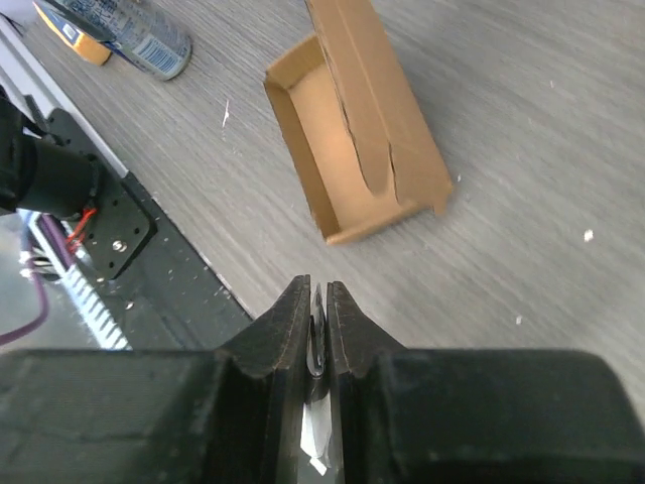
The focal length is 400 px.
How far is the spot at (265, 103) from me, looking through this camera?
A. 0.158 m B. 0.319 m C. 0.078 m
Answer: B
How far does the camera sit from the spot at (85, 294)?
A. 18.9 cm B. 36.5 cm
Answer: B
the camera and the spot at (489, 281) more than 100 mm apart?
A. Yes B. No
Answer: A
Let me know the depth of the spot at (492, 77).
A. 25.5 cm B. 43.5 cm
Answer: A
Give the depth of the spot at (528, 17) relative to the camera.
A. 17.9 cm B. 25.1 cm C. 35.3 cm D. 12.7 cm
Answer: B
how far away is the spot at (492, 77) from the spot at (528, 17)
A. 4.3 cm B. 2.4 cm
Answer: A
